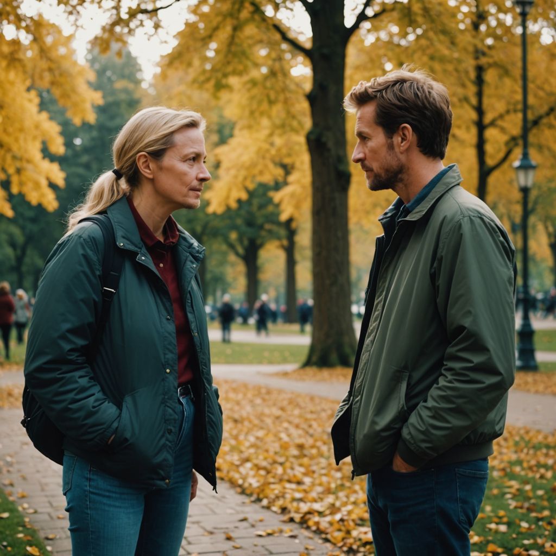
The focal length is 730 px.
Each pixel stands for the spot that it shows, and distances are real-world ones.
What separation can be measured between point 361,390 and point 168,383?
2.21 feet

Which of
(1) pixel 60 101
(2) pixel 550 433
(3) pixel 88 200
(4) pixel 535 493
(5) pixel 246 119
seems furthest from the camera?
(5) pixel 246 119

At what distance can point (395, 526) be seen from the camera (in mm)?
2438

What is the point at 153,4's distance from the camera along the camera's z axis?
14.0 metres

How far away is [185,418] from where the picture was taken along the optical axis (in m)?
2.65

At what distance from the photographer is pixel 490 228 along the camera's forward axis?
2.31 metres

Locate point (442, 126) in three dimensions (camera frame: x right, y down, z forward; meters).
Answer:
(0.56, -0.52, 2.50)

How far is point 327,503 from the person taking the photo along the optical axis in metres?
5.85

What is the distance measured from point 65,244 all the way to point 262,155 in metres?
18.1

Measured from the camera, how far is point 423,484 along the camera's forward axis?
2371mm

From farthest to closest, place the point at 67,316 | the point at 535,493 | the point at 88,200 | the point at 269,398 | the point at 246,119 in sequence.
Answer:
the point at 246,119 → the point at 269,398 → the point at 535,493 → the point at 88,200 → the point at 67,316

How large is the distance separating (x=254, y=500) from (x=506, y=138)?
58.9 feet

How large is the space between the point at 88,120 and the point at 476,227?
52.0 ft

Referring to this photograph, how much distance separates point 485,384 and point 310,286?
71.9m

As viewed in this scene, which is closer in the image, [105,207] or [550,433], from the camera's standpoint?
[105,207]

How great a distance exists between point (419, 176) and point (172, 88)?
37739 mm

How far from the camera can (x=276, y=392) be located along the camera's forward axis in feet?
41.1

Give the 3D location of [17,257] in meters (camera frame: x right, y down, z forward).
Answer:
(-15.52, -1.21, 43.47)

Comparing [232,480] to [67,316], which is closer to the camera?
[67,316]

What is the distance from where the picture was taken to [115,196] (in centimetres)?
268

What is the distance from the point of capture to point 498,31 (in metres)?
18.0

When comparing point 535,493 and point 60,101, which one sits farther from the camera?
point 60,101

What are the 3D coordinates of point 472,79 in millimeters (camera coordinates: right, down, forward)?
(4841, -4963, 18188)
